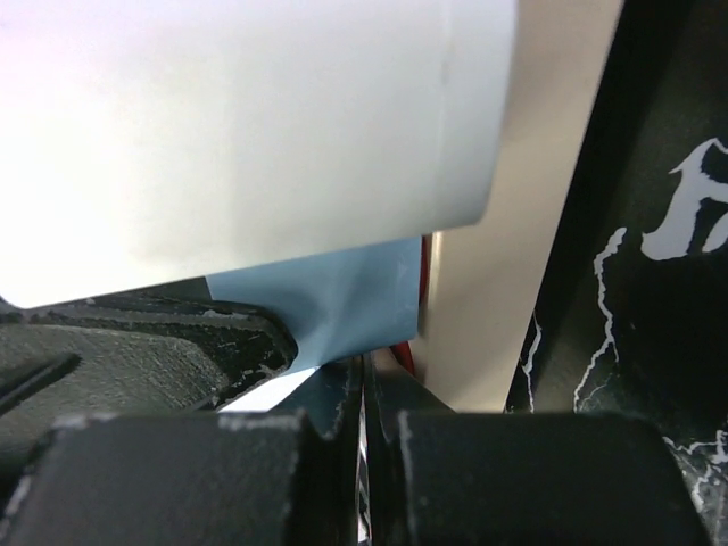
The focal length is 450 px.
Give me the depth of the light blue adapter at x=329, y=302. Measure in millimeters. 86 mm, roughly.
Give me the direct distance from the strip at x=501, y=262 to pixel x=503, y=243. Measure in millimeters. ~5 mm
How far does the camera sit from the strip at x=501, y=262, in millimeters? 94 mm.
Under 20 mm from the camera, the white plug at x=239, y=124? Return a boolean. False
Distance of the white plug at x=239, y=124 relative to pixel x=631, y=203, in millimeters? Close to 76 mm.
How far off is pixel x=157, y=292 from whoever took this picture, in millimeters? 76 mm or so.
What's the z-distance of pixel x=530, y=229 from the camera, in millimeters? About 90 mm from the camera.
